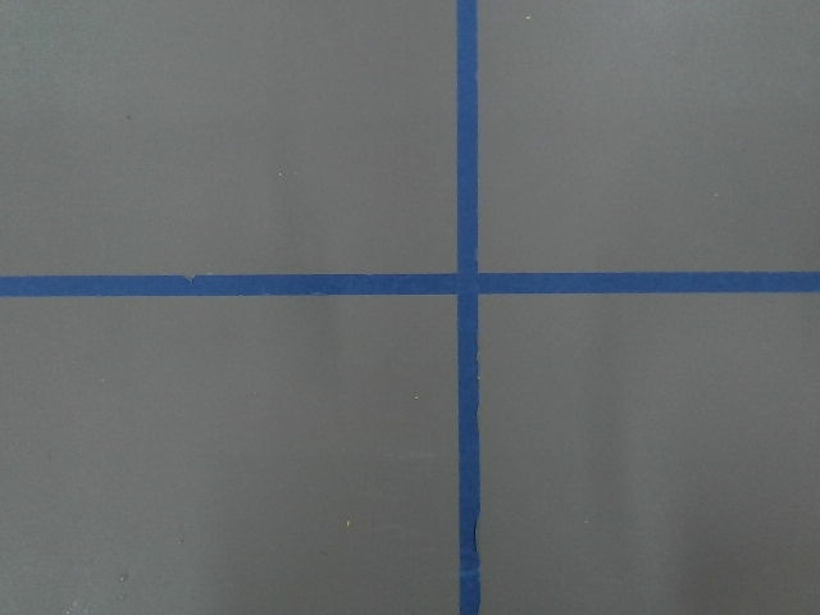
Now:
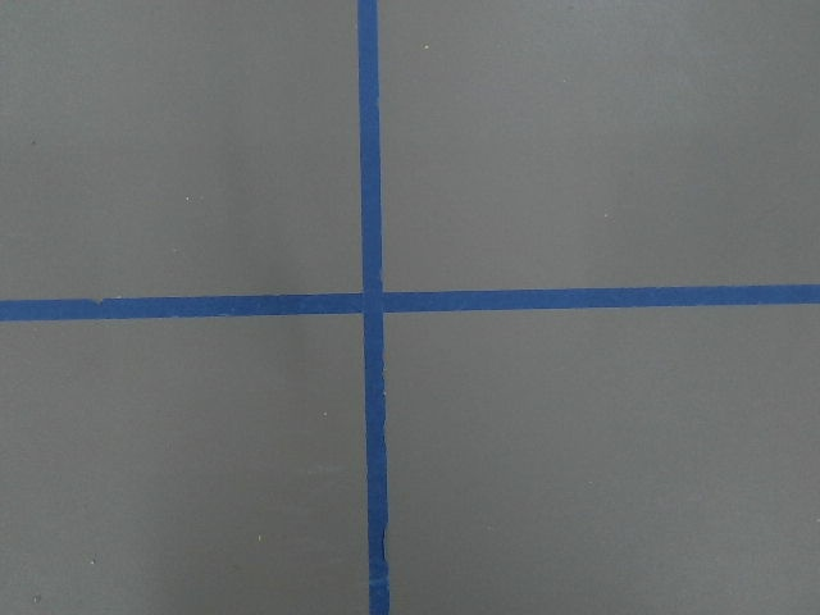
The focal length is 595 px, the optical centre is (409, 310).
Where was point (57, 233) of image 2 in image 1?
[149, 209]
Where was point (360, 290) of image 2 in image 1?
[454, 270]
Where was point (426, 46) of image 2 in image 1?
[527, 17]
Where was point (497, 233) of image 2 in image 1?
[600, 213]
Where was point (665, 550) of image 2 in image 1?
[774, 551]
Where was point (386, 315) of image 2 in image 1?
[481, 297]
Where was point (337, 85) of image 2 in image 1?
[434, 57]
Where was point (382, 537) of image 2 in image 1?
[474, 527]
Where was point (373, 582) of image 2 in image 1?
[464, 573]
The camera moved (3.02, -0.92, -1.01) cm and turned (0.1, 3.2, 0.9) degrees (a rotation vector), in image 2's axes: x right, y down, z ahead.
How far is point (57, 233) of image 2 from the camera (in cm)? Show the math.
Match in image 1: (149, 209)
Lens distortion: small
Corrected for the turn = (149, 209) rotated by (-0.1, -3.2, -0.9) degrees = (107, 212)
Disparity in x = 107 - 57 = 50 px
Pixels from centre = 107 - 409 = -302 px
Depth = (focal length * move right - pixels from centre * move ahead) / disparity = (595 * 3.02 - (-302) * (-1.01)) / 50 = (1796.9 - 305.02) / 50 = 1491.88 / 50 = 29.8 cm
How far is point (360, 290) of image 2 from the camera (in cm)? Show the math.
Match in image 1: (454, 270)
Lens distortion: small
Corrected for the turn = (454, 270) rotated by (-0.1, -3.2, -0.9) degrees = (420, 271)
Disparity in x = 420 - 360 = 60 px
Pixels from centre = 420 - 409 = 11 px
Depth = (focal length * move right - pixels from centre * move ahead) / disparity = (595 * 3.02 - 11 * (-1.01)) / 60 = (1796.9 - (-11.11)) / 60 = 1808.01 / 60 = 30.1 cm
